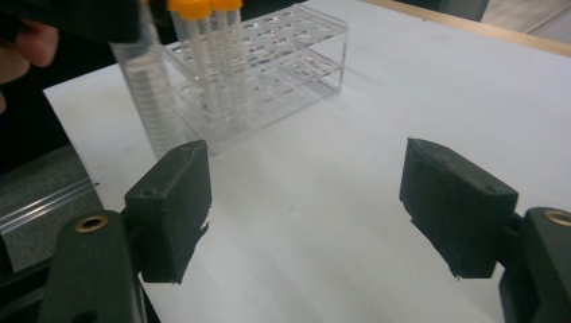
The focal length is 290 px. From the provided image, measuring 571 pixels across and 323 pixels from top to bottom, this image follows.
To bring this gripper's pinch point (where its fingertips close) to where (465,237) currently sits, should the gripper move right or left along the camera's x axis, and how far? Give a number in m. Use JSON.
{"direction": "right", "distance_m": 0.038}

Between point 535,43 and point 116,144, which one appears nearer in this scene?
point 116,144

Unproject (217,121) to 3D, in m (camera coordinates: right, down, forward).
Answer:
(-0.057, -0.033, 0.246)

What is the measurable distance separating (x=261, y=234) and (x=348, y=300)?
69 mm

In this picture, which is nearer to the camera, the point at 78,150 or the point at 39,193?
the point at 78,150

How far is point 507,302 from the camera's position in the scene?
6.7 centimetres

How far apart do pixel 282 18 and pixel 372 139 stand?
0.498ft

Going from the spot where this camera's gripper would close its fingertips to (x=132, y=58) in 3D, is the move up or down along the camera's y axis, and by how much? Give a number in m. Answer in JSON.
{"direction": "up", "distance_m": 0.046}

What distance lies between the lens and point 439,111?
11.37 inches

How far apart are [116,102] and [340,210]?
27.5cm

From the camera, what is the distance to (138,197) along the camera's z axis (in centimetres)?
6.9

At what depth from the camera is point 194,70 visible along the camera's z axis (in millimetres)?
217

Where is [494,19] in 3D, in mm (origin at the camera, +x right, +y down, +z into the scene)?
(1560, -1056, 2159)

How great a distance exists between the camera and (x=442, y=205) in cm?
8.3

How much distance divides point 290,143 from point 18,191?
4.215ft

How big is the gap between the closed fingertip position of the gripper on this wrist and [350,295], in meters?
0.097

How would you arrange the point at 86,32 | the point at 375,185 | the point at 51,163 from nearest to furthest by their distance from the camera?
the point at 86,32 → the point at 375,185 → the point at 51,163

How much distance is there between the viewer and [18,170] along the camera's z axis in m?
1.147

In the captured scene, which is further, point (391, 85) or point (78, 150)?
point (391, 85)

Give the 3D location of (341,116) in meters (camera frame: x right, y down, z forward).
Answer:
(0.055, -0.044, 0.289)

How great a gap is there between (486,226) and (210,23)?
204 millimetres

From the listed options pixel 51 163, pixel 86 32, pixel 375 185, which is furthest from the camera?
pixel 51 163

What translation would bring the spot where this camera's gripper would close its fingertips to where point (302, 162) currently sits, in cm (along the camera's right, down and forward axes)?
(0.6, -0.6, 13.6)

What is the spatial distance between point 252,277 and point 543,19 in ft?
9.669

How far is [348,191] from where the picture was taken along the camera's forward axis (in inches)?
8.81

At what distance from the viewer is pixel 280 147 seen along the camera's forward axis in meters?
0.262

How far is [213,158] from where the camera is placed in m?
0.257
